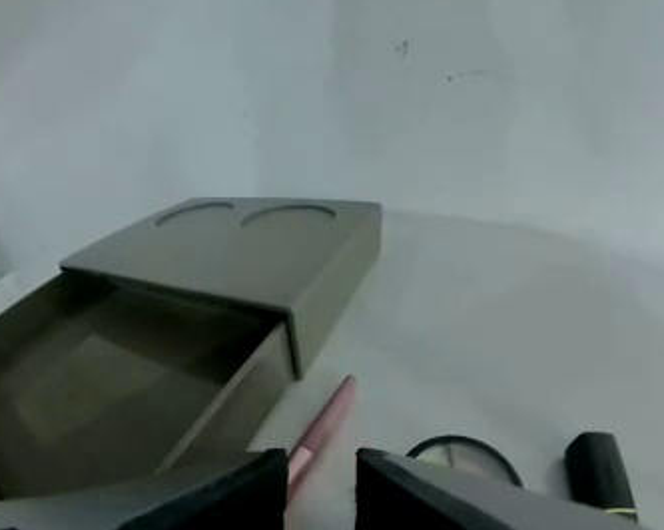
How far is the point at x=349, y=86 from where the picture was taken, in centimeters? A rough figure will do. It's about 37 centimeters away.
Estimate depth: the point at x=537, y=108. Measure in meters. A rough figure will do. Around 0.30 meters.
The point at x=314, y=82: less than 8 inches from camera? no
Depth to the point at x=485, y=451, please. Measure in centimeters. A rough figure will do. 12 centimeters.
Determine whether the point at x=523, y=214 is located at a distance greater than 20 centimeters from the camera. yes
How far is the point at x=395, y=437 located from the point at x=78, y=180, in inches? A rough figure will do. Just about 38 inches.
